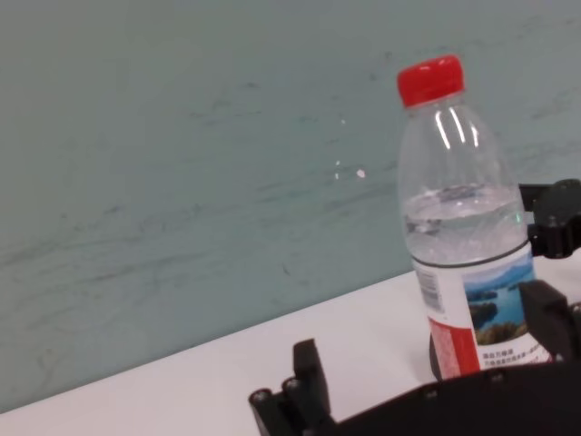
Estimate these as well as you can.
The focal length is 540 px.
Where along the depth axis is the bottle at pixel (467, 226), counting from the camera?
275mm.
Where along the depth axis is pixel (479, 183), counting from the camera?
278mm.
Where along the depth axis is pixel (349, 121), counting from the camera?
564mm.
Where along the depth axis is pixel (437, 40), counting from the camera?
565mm.
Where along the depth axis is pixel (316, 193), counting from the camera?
572mm.
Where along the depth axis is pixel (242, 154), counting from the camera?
548mm.
